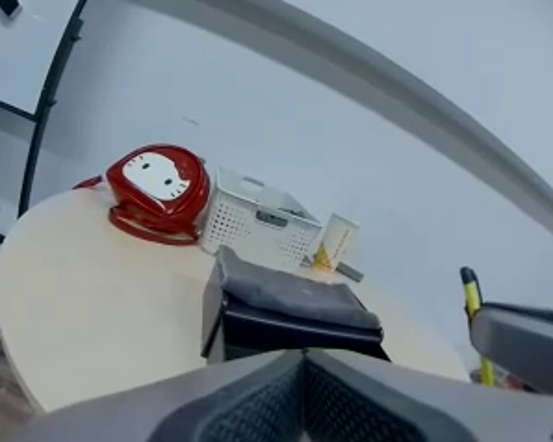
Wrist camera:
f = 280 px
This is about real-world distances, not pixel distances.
range the point at <459, 301> to the point at <281, 240>: 132.5 centimetres.
distance between the point at <379, 129> and the point at <461, 12>: 61.3 centimetres.
the point at <379, 129> distance to camera: 106.0 centimetres.
